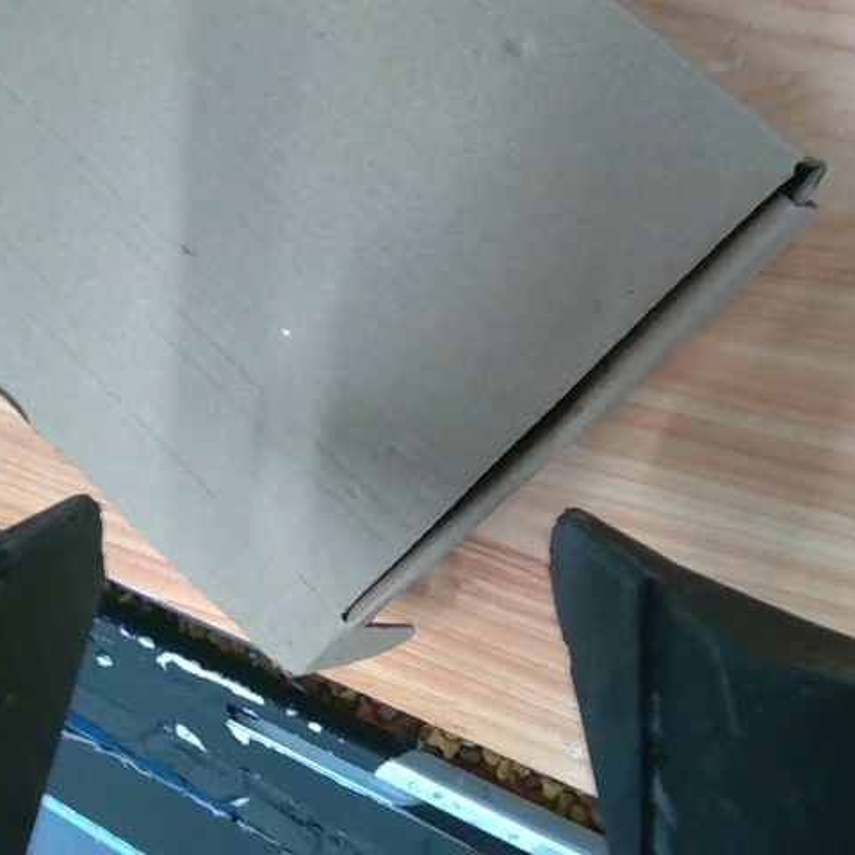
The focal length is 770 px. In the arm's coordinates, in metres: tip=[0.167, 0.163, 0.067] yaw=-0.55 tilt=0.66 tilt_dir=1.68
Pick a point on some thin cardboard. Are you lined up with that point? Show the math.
Thin cardboard: pixel (314, 239)
Where the gripper would land, going straight down: (369, 474)
Gap right in the image ≈ -0.011 m
Gap up in the image ≈ 0.049 m
Image right, in the arm's axes = (cos(yaw), sin(yaw)) = (cos(-0.55), sin(-0.55)) = (0.853, -0.523)
Image up, in the arm's axes = (-sin(yaw), cos(yaw)) = (0.523, 0.853)
Move = gap right × image right + gap up × image up = -0.011 × (0.853, -0.523) + 0.049 × (0.523, 0.853) = (0.016, 0.048) m
Target = tip + move = (0.167, 0.163) + (0.016, 0.048) = (0.183, 0.211) m
Distance to move = √(0.016² + 0.048²) = 0.051 m
Lined up (within 0.02 m)? 0.051 ≥ 0.02, so no
